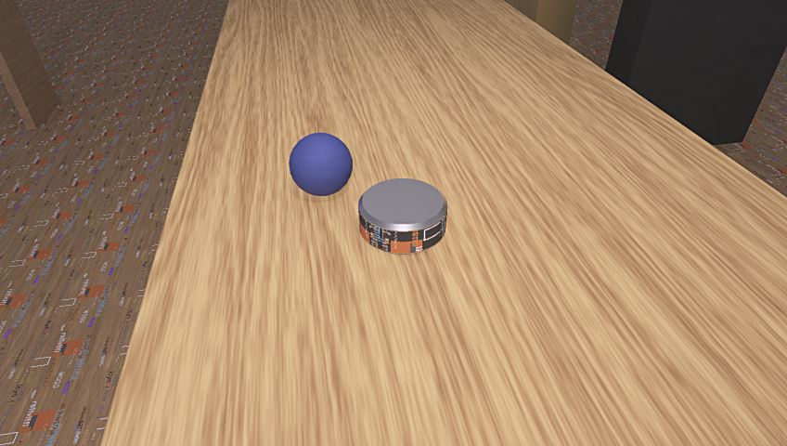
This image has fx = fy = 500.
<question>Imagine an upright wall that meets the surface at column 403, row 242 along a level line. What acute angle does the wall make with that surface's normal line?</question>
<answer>90 deg</answer>
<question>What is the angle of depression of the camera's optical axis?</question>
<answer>37 deg</answer>
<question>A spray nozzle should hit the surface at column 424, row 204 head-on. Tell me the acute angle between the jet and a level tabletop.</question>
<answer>90 deg</answer>
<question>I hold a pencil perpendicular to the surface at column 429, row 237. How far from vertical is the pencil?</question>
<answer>90 deg</answer>
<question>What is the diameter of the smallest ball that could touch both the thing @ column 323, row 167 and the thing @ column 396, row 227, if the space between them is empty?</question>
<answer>3.4 centimetres</answer>
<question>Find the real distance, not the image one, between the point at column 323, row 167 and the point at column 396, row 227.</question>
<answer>10.8 centimetres</answer>
